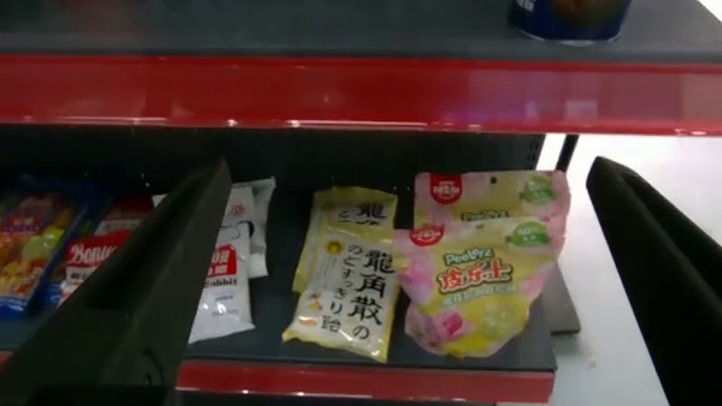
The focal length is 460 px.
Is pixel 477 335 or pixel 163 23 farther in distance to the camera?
pixel 477 335

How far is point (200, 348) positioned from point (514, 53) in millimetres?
517

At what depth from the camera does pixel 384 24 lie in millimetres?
281

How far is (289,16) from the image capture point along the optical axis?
0.964 feet

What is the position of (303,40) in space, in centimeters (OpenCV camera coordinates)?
(-3.3, -9.5, 27.0)

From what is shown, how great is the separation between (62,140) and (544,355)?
76.3cm

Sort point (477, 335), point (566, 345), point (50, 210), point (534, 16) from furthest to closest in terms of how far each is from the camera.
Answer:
point (566, 345)
point (50, 210)
point (477, 335)
point (534, 16)

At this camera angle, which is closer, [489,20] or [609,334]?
[489,20]

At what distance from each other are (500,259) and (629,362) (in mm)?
797

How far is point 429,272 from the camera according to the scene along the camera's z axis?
492mm

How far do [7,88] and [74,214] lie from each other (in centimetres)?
49.5

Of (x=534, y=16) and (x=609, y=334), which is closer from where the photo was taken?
(x=534, y=16)

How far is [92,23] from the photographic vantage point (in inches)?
11.74

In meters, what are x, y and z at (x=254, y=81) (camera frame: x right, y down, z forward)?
(-0.060, -0.069, 0.265)

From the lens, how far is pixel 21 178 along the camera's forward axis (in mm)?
759

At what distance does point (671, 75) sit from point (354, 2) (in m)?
0.194

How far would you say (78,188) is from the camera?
0.743m

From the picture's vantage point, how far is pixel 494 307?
20.65 inches

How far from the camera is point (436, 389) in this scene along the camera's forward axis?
1.905ft

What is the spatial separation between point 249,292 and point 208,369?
10.7 centimetres

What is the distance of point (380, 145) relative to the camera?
69.8 cm

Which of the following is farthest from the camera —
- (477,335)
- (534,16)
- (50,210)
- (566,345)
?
(566,345)

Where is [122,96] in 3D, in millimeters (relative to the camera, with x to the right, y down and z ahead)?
(-139, -62, 275)
